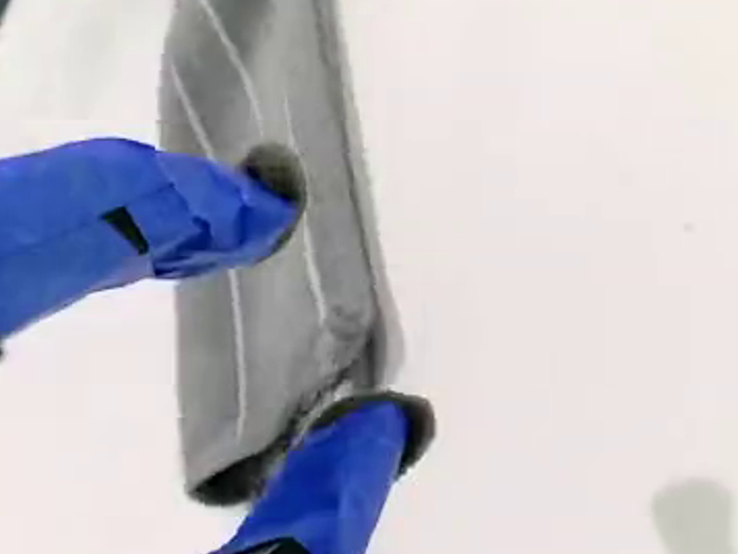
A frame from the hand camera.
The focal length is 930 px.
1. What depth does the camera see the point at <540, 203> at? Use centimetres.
It's roughly 26.6 centimetres from the lens.
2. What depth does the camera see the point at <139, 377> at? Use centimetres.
It's roughly 43.6 centimetres from the lens.
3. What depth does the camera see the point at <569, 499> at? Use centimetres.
It's roughly 23.2 centimetres from the lens.
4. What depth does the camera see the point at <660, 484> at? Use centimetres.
It's roughly 21.1 centimetres from the lens.
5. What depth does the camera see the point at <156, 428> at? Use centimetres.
It's roughly 41.1 centimetres from the lens.
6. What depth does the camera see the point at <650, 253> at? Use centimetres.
It's roughly 23.0 centimetres from the lens.
